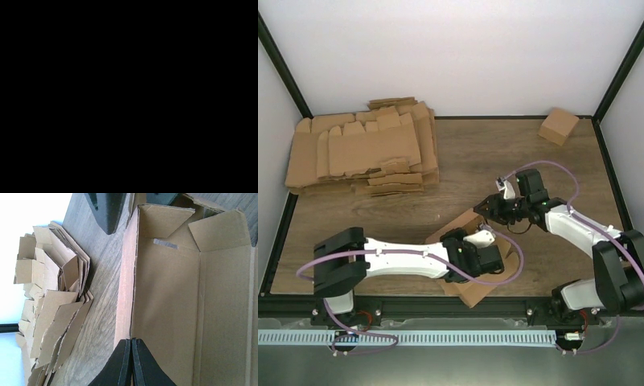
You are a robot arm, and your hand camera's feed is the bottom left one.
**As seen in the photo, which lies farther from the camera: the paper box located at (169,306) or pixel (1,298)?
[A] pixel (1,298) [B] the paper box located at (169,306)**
A

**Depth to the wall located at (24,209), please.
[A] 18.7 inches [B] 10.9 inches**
A

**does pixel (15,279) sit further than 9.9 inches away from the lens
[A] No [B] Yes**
B

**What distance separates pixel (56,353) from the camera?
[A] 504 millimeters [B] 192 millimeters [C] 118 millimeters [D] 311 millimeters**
D

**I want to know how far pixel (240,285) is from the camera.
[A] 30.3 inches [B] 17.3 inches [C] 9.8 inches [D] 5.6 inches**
D

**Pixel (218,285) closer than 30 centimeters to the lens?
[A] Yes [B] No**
A

